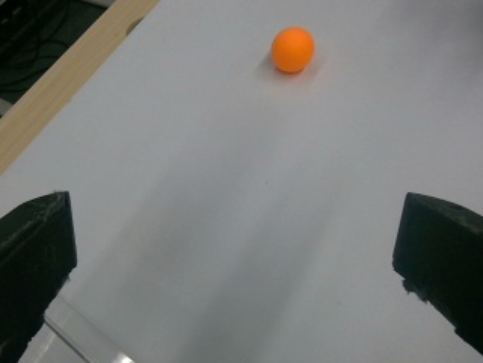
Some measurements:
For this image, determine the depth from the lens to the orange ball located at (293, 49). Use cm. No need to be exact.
30
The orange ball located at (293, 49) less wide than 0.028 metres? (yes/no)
no
